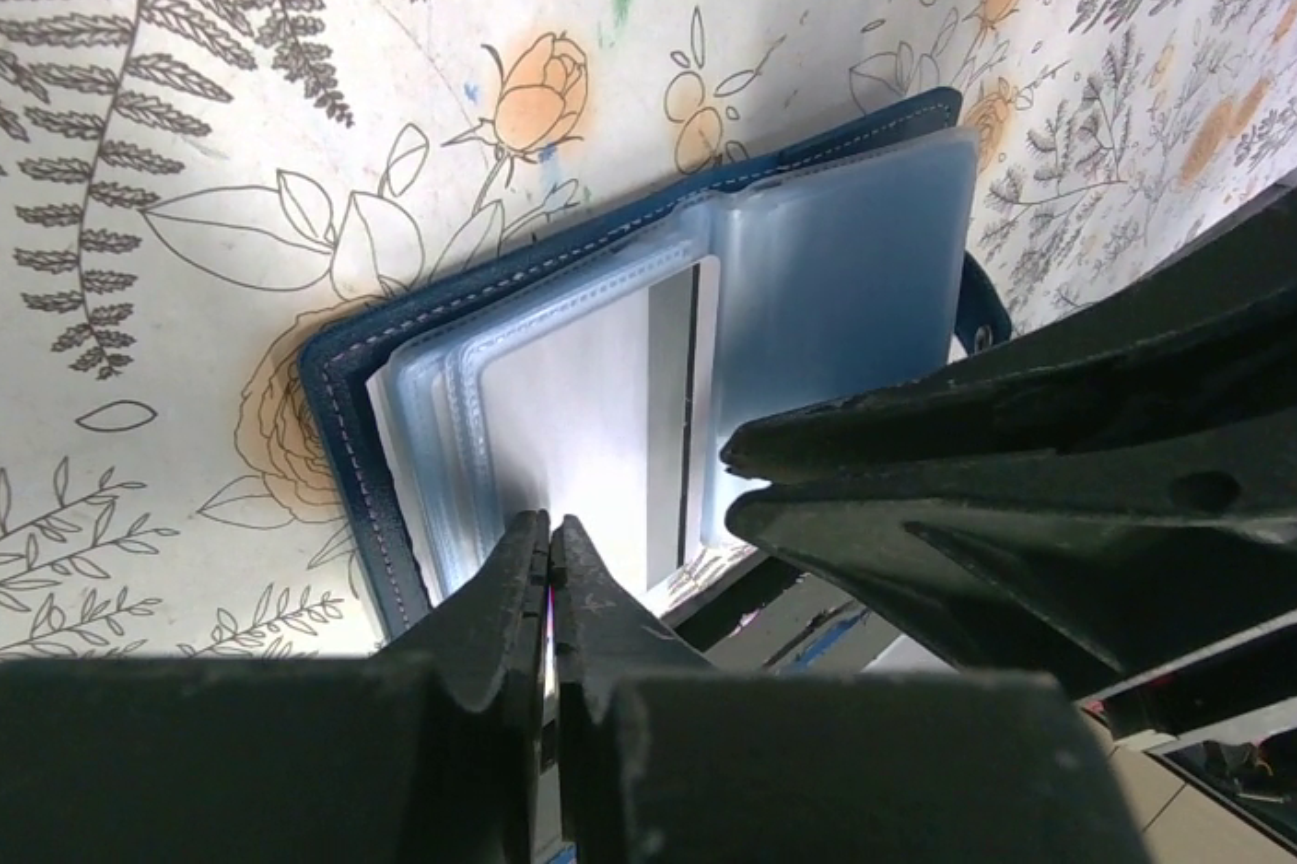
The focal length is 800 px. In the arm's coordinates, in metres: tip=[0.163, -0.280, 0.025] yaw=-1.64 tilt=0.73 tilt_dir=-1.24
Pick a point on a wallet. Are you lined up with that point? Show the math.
Wallet: at (758, 214)
Going straight down, the gripper lands at: (496, 487)
Error right in the image ≈ 0.052 m
Error up in the image ≈ 0.049 m
Image right, in the arm's axes = (cos(yaw), sin(yaw)) = (cos(-1.64), sin(-1.64)) = (-0.069, -0.998)
Image up, in the arm's axes = (-sin(yaw), cos(yaw)) = (0.998, -0.069)
Move = error right × image right + error up × image up = 0.052 × (-0.069, -0.998) + 0.049 × (0.998, -0.069) = (0.045, -0.055) m
Goal = tip + move = (0.163, -0.280) + (0.045, -0.055) = (0.208, -0.335) m
Distance to move = √(0.045² + (-0.055)²) = 0.071 m
Lined up (within 0.02 m)? 0.071 ≥ 0.02, so no
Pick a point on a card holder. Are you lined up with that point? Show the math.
Card holder: at (356, 343)
Going straight down, the gripper lands at: (496, 487)
Error right in the image ≈ -0.026 m
Error up in the image ≈ 0.043 m
Image right, in the arm's axes = (cos(yaw), sin(yaw)) = (cos(-1.64), sin(-1.64)) = (-0.069, -0.998)
Image up, in the arm's axes = (-sin(yaw), cos(yaw)) = (0.998, -0.069)
Move = error right × image right + error up × image up = -0.026 × (-0.069, -0.998) + 0.043 × (0.998, -0.069) = (0.045, 0.023) m
Goal = tip + move = (0.163, -0.280) + (0.045, 0.023) = (0.208, -0.257) m
Distance to move = √(0.045² + 0.023²) = 0.051 m
Lined up (within 0.02 m)? 0.051 ≥ 0.02, so no
